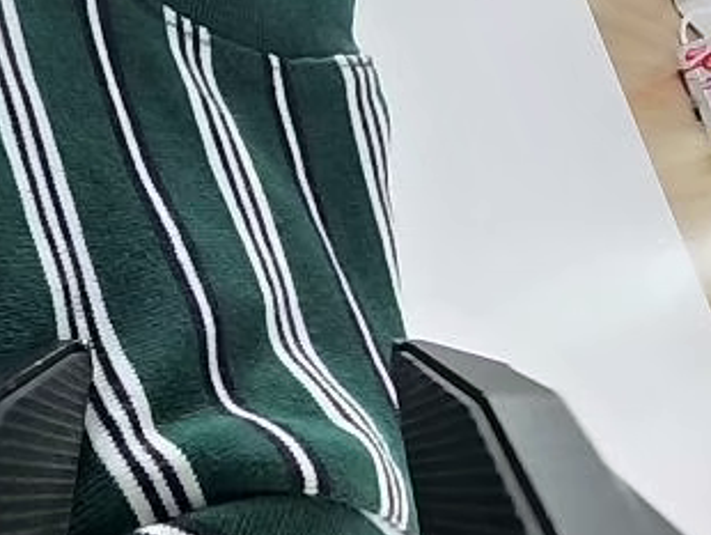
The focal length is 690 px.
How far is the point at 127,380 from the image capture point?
0.10 m

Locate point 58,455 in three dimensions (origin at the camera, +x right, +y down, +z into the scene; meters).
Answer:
(-0.036, 0.023, 0.079)

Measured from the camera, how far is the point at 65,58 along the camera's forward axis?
108mm

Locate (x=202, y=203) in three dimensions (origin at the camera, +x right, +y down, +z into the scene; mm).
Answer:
(-26, -11, 119)

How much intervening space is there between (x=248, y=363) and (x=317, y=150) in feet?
0.18

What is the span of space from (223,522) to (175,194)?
0.05m

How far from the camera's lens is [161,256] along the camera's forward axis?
0.350 ft

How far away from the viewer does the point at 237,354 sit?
0.359ft

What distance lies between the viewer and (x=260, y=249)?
125mm

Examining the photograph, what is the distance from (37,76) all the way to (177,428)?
5.8 centimetres

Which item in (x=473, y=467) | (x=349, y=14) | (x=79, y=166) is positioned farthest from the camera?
(x=349, y=14)

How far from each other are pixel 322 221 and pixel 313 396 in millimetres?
40

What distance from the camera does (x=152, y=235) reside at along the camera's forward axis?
107 millimetres

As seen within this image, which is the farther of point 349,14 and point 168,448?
point 349,14

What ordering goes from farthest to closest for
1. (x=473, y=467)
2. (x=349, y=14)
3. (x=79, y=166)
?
(x=349, y=14) > (x=79, y=166) > (x=473, y=467)

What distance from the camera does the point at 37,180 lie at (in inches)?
3.79

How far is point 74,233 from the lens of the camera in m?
0.10

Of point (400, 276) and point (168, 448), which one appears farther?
point (400, 276)

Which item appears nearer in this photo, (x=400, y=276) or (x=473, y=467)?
(x=473, y=467)

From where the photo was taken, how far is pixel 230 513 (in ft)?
0.29

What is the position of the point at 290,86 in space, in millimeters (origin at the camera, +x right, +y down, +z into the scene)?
(-14, -38, 147)

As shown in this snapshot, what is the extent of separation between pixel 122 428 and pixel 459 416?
1.84 inches

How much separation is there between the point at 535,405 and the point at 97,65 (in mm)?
87
